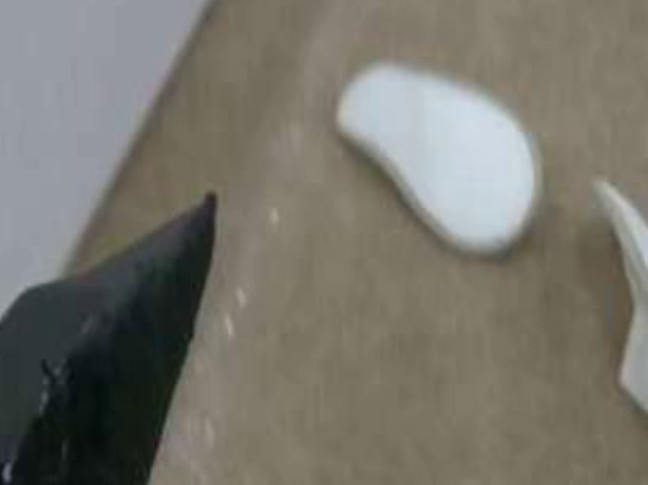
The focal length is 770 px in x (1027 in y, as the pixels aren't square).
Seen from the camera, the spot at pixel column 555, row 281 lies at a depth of 0.64 m.
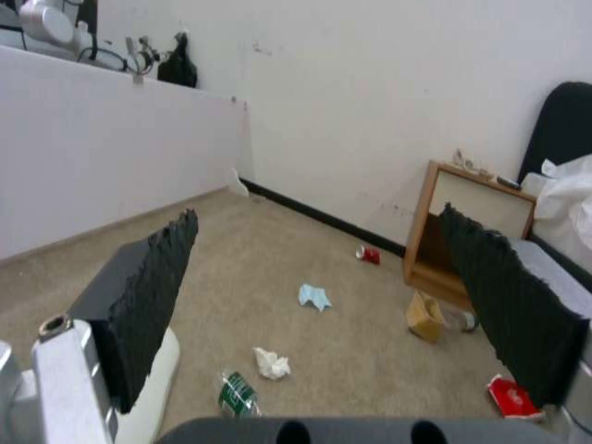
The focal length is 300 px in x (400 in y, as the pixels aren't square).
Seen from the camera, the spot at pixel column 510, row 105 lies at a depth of 1.42 m.
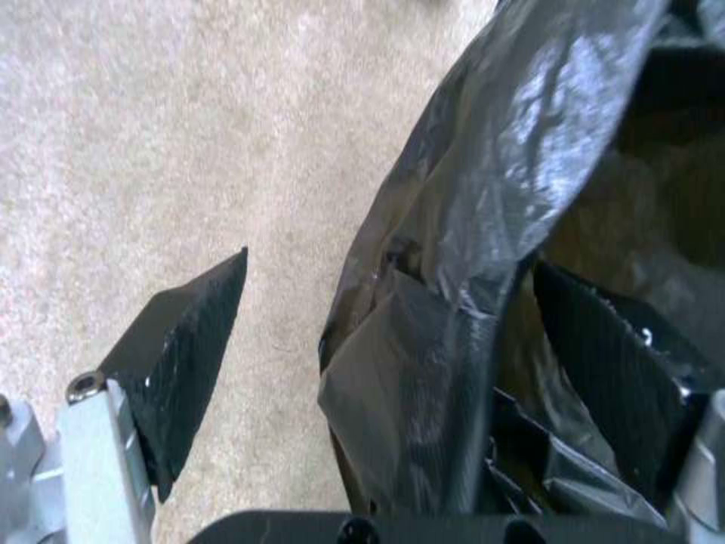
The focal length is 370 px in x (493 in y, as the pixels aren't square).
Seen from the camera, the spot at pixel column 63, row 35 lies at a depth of 0.31 m.
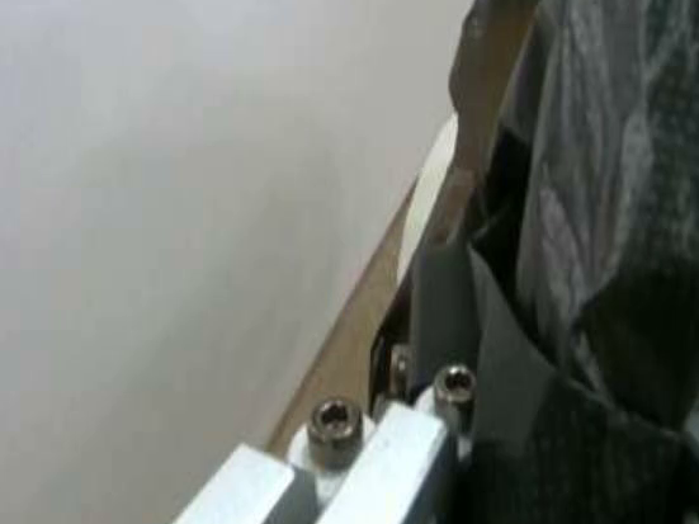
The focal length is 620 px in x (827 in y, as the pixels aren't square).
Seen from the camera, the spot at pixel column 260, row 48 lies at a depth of 0.40 m.
